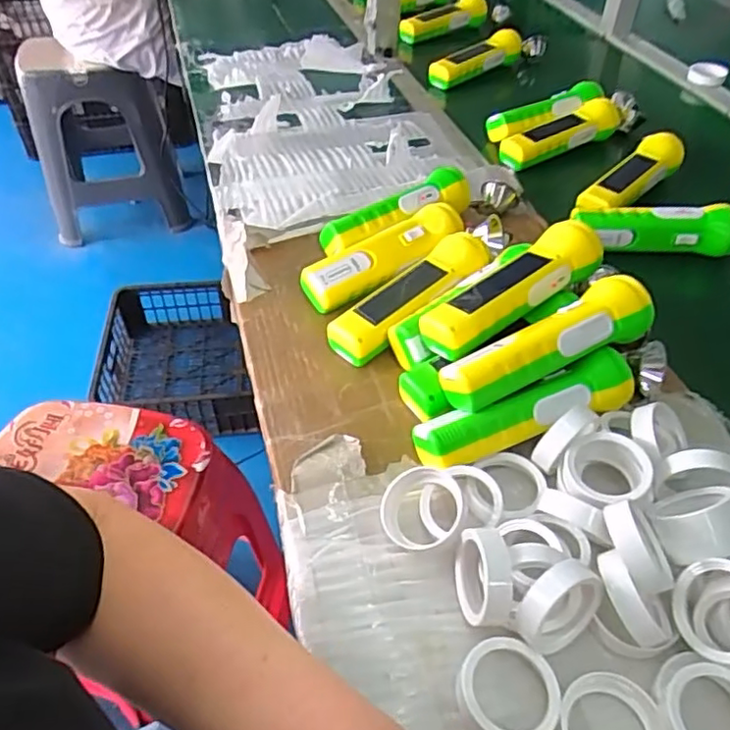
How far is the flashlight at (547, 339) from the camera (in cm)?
43.3
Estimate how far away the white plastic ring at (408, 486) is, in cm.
39.0
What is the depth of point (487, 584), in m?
0.34
